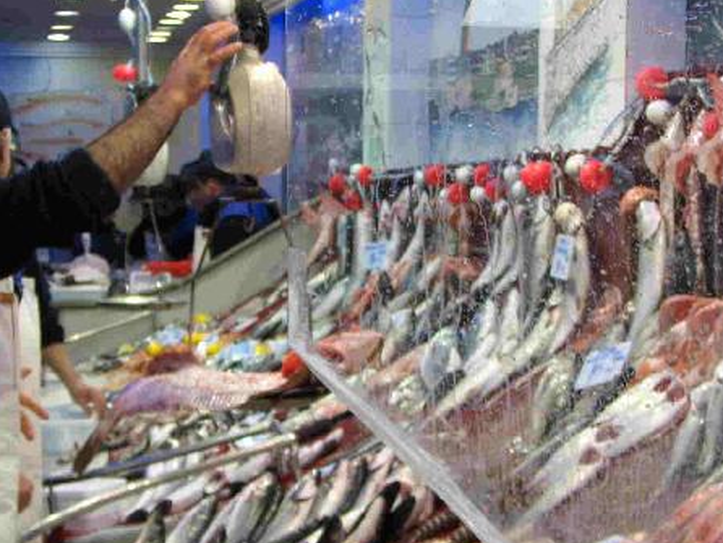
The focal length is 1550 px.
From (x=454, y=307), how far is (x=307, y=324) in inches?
49.0

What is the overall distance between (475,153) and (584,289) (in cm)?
65

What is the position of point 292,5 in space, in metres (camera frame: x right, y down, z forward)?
(-0.21, -0.82, 4.78)

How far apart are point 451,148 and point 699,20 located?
3.56 ft

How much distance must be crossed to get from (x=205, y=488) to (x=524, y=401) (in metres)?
2.31

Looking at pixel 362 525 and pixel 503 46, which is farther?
pixel 362 525

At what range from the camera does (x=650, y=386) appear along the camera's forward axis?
252cm

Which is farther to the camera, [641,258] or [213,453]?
[213,453]

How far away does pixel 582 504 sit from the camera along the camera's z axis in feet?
8.39

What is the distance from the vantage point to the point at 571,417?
8.78 feet

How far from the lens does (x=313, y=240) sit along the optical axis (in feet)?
14.9

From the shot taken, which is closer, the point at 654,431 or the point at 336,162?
the point at 654,431

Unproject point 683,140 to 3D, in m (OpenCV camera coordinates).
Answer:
(0.52, -0.21, 2.51)

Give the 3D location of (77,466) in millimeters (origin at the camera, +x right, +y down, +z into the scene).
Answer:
(-927, 634, 4996)

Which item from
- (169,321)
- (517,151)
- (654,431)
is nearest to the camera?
(654,431)

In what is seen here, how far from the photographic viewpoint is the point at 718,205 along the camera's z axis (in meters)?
2.43

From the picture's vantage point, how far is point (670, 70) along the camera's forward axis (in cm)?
254

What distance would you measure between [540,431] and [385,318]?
1187 millimetres

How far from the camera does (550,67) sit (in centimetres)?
288

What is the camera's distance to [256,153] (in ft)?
9.38

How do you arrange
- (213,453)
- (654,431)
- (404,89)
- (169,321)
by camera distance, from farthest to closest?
(169,321), (213,453), (404,89), (654,431)

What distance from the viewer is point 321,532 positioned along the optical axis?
13.9 feet

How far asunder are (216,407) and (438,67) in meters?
1.91
